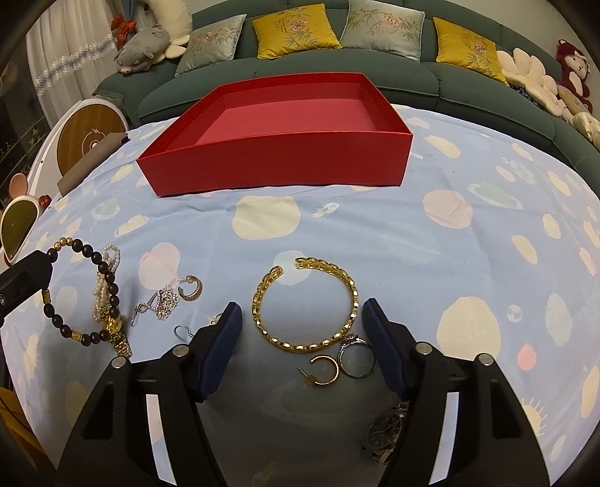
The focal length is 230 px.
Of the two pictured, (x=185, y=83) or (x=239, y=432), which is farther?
(x=185, y=83)

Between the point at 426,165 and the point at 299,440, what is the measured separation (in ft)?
0.795

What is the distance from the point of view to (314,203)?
17.2 centimetres

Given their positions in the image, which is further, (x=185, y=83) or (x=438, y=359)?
(x=185, y=83)

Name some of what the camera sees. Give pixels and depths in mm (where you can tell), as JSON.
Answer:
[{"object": "gold chain bangle", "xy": [305, 304]}, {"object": "blue spotted tablecloth", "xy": [450, 262], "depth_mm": 131}]

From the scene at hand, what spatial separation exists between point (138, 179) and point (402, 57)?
3.755ft

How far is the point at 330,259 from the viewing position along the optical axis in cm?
14.3

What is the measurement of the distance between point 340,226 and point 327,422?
4.82 inches

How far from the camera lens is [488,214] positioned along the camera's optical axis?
15.1 centimetres

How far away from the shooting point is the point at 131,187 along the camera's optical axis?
23.4cm

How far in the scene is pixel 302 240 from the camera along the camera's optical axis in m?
0.154

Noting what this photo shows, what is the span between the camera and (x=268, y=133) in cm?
25.7

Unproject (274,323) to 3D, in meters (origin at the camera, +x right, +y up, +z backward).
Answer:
(-0.014, -0.044, -0.121)

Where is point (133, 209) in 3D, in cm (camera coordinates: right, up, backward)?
(-18.2, 3.7, -20.3)

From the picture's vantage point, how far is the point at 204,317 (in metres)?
0.126

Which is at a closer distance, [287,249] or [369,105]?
[287,249]

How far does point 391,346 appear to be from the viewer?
0.079 metres

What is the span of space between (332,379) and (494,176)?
26.0cm
